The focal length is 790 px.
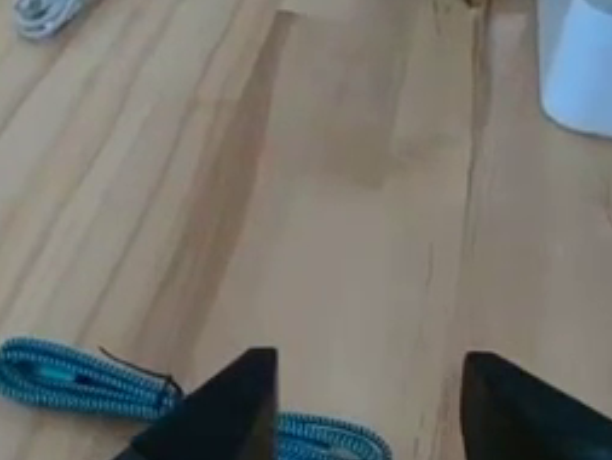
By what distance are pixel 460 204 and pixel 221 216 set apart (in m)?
0.128

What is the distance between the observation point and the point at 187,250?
1.265ft

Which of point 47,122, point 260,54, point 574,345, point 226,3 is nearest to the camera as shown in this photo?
point 574,345

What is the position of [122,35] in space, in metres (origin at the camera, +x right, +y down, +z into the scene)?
(-0.117, -0.124, 0.506)

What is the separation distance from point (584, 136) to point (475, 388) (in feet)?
1.342

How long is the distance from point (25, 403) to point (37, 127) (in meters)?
0.181

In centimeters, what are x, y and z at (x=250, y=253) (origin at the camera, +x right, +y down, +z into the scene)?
(-2.7, 1.2, 38.8)

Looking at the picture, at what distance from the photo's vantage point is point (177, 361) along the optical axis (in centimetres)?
34.1

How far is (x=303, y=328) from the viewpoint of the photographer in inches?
14.15

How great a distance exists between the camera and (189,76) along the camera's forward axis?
48.2cm

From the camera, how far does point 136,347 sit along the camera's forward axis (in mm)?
345

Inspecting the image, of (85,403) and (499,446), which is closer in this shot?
(499,446)

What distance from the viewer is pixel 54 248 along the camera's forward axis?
0.380 m

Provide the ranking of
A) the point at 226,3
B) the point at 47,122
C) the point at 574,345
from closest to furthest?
the point at 574,345
the point at 47,122
the point at 226,3

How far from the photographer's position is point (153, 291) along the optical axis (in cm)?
36.6

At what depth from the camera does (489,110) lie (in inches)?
19.00

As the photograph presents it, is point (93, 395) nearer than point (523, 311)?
Yes

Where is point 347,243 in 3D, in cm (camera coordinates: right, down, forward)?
(2.1, 0.7, 39.8)

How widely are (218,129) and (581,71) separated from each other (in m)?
0.209

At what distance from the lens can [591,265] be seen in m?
0.401

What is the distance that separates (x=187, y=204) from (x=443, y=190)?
0.455ft

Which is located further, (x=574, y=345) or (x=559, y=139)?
(x=559, y=139)

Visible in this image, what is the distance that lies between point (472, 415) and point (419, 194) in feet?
1.088
